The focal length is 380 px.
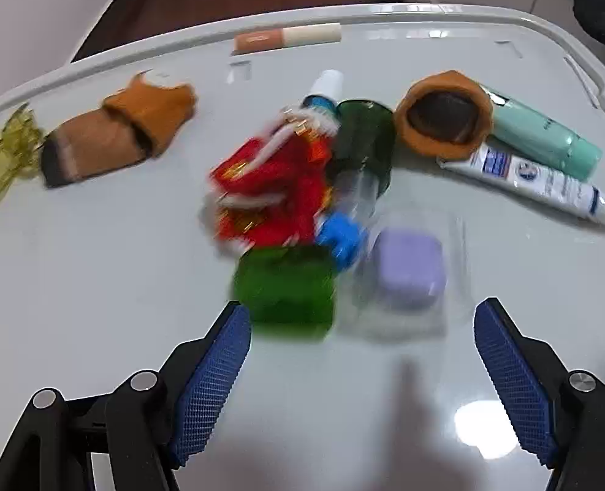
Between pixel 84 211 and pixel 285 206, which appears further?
pixel 84 211

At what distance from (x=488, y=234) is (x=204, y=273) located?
0.144 m

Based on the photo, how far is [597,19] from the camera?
0.238 m

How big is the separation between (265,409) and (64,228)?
0.535 feet

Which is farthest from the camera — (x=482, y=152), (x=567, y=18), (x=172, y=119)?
(x=567, y=18)

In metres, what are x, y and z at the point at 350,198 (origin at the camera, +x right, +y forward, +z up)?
(0.023, 0.179, 0.022)

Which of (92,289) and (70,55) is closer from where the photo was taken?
(92,289)

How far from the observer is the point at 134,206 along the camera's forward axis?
20.5cm

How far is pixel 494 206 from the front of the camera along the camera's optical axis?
0.607 feet

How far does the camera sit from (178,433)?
69 mm

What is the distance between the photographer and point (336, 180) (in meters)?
0.186

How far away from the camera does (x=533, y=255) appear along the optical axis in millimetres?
168

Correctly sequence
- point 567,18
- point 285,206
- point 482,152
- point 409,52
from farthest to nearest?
point 567,18 → point 409,52 → point 482,152 → point 285,206

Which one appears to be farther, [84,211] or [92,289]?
[84,211]

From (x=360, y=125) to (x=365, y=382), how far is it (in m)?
0.132

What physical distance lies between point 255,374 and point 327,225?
7.3 cm

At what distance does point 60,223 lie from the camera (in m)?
0.204

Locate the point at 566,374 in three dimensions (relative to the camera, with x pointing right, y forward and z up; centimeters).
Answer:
(6.0, 6.9, -3.2)

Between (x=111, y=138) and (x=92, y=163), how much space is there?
0.069 ft

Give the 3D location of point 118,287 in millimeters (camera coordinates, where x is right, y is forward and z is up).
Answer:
(-97, 180, -23)

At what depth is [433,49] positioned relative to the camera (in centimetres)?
25.7

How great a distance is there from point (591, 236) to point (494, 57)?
0.172m

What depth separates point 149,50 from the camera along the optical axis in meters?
0.279
